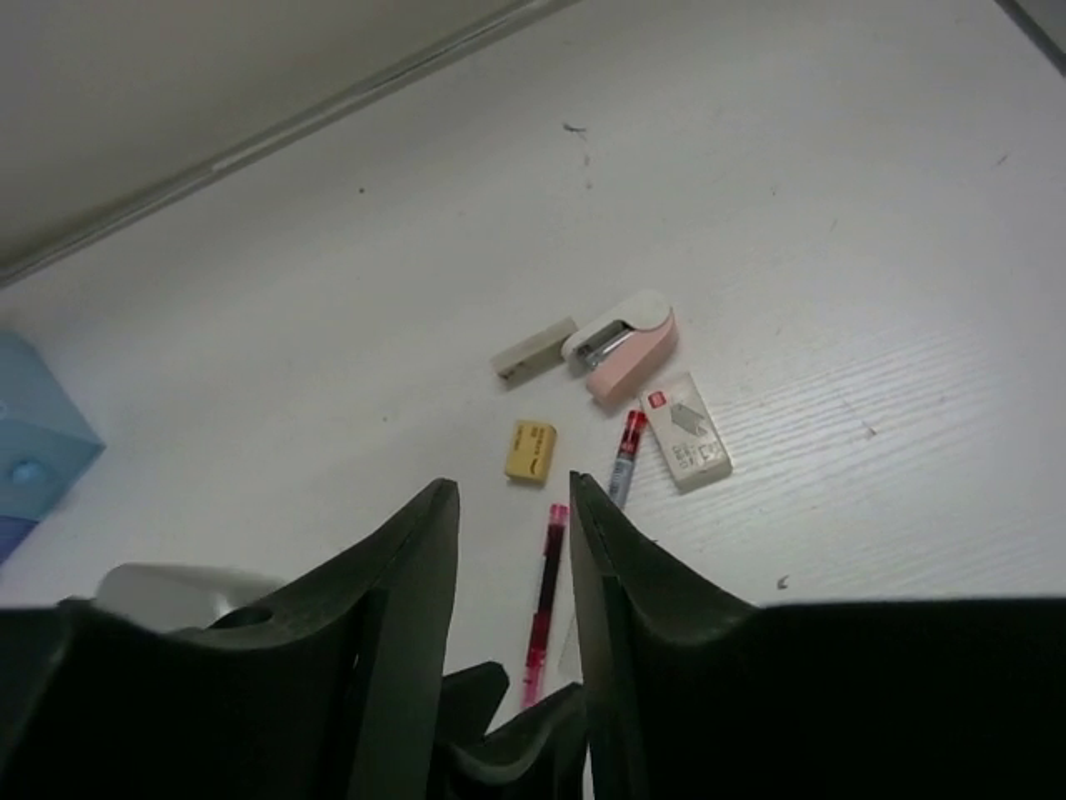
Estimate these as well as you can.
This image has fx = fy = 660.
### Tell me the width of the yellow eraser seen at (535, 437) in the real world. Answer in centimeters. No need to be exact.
around 2 centimeters

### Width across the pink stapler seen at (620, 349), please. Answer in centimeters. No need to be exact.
around 6 centimeters

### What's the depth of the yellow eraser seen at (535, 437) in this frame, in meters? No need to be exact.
around 0.37 meters

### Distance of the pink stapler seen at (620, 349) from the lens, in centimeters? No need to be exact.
around 36 centimeters

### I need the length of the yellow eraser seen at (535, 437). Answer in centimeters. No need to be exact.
around 3 centimeters

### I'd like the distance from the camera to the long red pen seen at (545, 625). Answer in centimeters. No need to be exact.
around 34 centimeters

